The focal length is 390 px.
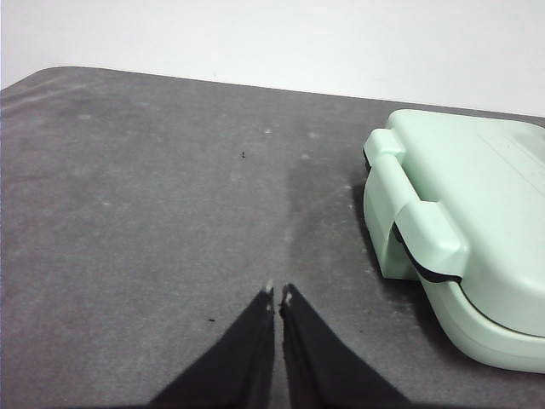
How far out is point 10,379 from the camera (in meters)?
0.206

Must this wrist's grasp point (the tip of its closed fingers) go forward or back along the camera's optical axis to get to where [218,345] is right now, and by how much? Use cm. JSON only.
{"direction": "back", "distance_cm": 3.8}

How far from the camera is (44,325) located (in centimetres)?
23.6

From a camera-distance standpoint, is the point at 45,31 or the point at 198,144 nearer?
the point at 198,144

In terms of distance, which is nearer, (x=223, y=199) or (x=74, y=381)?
(x=74, y=381)

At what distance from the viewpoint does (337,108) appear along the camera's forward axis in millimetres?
638

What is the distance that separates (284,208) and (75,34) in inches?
19.84

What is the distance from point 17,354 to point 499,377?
286mm

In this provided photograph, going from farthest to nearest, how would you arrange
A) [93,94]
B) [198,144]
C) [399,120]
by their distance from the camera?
[93,94], [198,144], [399,120]

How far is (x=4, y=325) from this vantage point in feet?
0.762

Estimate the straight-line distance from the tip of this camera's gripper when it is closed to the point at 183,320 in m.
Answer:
0.149

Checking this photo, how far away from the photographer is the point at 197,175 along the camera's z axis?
15.97 inches

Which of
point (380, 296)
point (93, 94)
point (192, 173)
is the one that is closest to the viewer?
point (380, 296)

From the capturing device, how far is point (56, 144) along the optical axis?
1.393 feet

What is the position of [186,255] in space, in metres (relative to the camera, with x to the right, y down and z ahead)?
(-0.072, 0.039, 0.302)

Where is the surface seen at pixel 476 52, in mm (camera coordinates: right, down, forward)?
(337, -260, 663)

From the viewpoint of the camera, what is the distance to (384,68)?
2.214ft

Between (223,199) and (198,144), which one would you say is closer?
(223,199)

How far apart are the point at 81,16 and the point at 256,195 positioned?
18.40 inches

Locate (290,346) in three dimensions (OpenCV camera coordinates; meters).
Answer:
(0.003, 0.038, 0.103)

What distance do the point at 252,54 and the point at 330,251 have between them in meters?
0.450

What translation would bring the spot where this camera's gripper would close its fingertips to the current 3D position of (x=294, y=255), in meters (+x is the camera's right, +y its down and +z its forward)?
(0.012, 0.012, 0.194)

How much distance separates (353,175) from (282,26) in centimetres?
32.6

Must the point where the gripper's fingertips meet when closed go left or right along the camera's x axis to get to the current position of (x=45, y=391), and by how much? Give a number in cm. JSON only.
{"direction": "left", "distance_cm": 12.3}

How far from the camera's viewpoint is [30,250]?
28.7 cm

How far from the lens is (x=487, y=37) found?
65.0cm

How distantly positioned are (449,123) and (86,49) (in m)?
0.581
